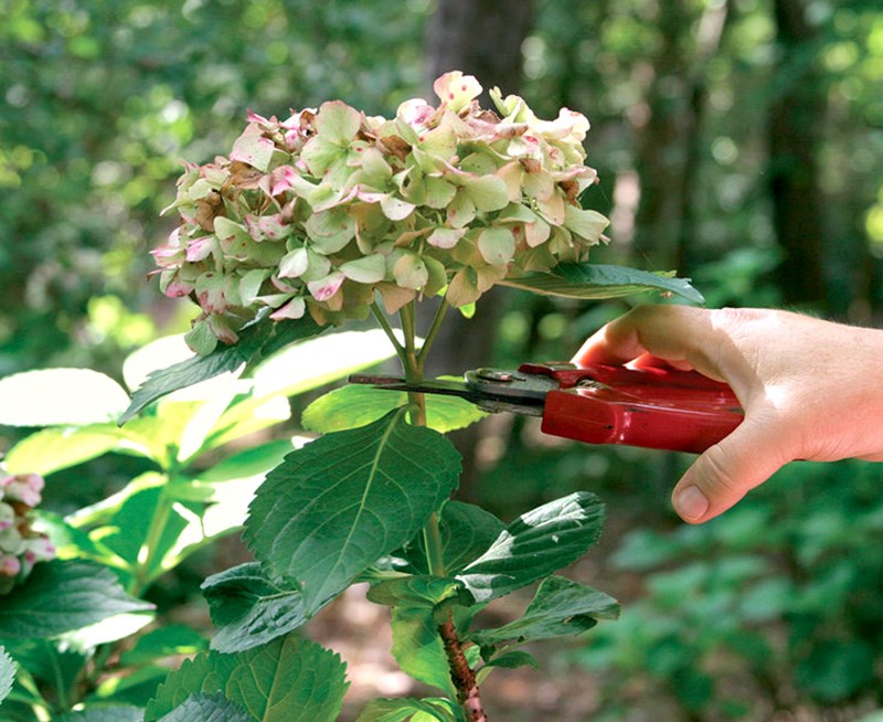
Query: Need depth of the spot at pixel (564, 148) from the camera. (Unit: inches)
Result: 26.2 inches
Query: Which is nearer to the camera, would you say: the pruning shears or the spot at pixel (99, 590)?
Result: the pruning shears
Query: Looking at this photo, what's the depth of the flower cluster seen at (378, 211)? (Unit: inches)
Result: 24.3 inches
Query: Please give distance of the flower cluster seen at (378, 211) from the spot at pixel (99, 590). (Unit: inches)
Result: 11.8 inches
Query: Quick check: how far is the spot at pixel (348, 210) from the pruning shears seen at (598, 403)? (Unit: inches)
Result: 6.0 inches
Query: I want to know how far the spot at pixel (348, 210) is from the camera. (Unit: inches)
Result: 24.2 inches
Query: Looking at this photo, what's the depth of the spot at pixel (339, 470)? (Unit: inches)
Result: 25.2 inches
